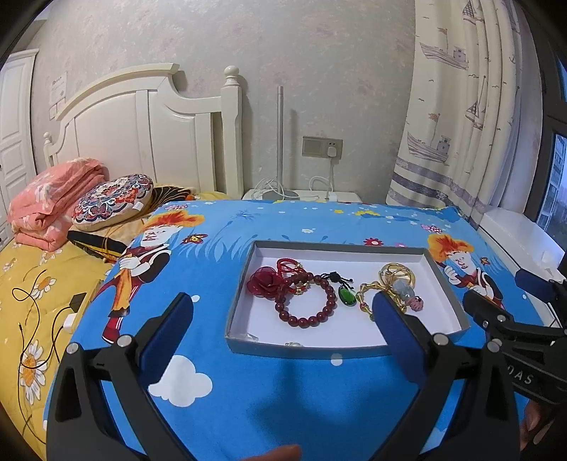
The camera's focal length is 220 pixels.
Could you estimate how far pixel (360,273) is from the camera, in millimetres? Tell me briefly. The depth of pixel (360,273) is 308mm.
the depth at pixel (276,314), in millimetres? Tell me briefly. Pixel (276,314) lies at roughly 251mm from the camera.
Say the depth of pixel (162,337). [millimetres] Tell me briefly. The camera sees pixel (162,337) at a depth of 73mm.
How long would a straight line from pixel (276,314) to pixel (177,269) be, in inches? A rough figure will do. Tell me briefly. The actual distance between pixel (276,314) and pixel (177,269) is close to 7in.
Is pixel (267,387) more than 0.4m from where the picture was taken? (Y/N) N
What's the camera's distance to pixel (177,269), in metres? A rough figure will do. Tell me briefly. The estimated depth of pixel (177,269) from the camera is 0.31m.
